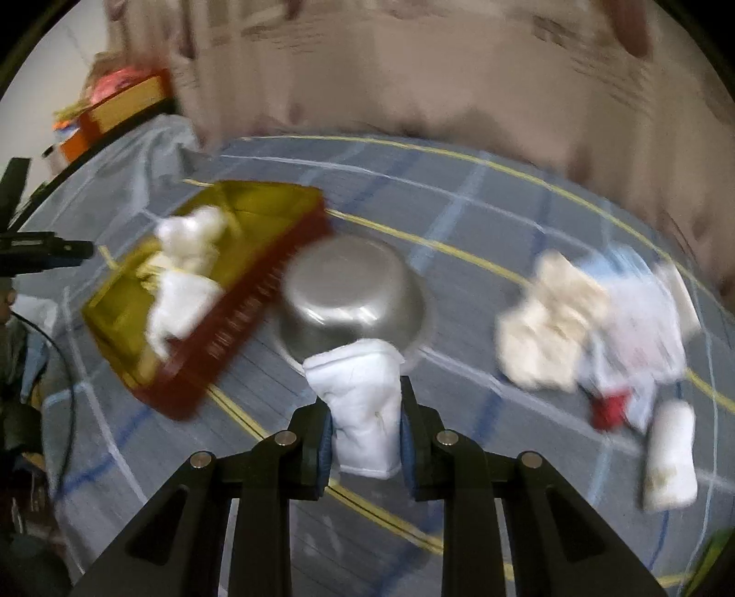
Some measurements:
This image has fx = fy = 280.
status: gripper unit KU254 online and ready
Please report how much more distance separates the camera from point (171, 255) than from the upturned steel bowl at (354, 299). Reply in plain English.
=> Taking the upturned steel bowl at (354, 299) as the reference, point (171, 255) is farther away by 38 millimeters.
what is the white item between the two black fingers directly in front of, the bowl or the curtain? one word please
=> bowl
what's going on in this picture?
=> a gripper is holding a small white cloth over a surface with a plaid cover, with a metal bowl, an open box and some more crumpled cloths around it.
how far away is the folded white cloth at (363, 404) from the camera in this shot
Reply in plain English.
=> In this image, the depth of the folded white cloth at (363, 404) is roughly 90 millimeters.
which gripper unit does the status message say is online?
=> the gripper unit that's online is KU254.
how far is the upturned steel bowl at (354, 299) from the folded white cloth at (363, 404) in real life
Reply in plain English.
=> The vector from the folded white cloth at (363, 404) to the upturned steel bowl at (354, 299) has a length of 91 millimeters.
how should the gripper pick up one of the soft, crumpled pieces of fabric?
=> pinch a raised fold gently
